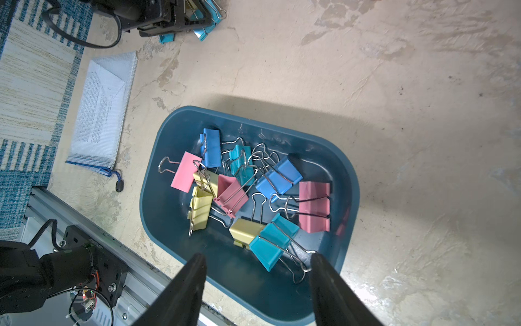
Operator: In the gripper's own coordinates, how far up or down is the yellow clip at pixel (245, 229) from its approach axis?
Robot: 8.6 centimeters down
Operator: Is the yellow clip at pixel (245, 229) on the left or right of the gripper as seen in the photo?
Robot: left
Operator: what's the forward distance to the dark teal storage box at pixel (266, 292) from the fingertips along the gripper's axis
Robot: 5.2 centimeters
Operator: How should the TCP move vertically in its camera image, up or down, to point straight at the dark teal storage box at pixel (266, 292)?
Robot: down
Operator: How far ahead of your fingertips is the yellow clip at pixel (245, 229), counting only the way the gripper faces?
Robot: 10.8 centimeters
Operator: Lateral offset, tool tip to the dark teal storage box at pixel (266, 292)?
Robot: 0.9 centimeters to the right
